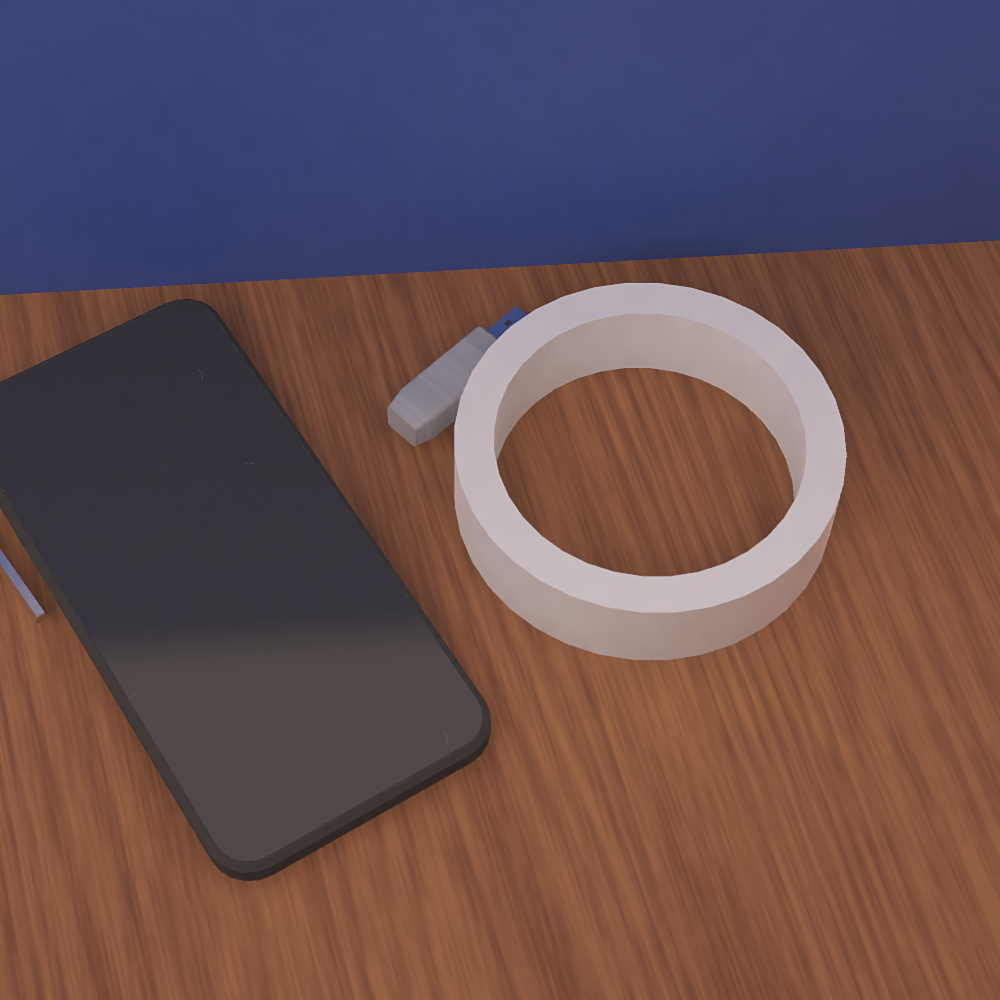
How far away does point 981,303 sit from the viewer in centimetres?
60.6

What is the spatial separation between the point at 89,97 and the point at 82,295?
0.08 m

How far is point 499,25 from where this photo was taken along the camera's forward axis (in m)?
0.53

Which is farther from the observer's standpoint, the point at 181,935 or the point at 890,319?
the point at 890,319

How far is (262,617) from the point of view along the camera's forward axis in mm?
544

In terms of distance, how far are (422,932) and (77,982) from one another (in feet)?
0.25

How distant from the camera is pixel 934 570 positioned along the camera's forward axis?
1.848ft

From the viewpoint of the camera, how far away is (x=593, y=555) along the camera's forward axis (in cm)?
56.4

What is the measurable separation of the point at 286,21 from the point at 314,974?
21.6 centimetres

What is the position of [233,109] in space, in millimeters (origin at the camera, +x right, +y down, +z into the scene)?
(-64, -94, 548)

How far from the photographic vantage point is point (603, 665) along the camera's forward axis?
1.799ft

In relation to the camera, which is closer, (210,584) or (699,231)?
(210,584)

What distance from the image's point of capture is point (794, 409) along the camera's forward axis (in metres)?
0.56

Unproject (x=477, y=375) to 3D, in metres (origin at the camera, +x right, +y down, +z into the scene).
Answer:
(-0.006, -0.031, 0.563)

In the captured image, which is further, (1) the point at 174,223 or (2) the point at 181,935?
(1) the point at 174,223

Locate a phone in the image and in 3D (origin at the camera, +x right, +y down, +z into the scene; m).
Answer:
(228, 591), at (-0.065, 0.022, 0.548)

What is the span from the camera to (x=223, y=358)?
583 millimetres

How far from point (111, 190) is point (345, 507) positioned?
9.9cm
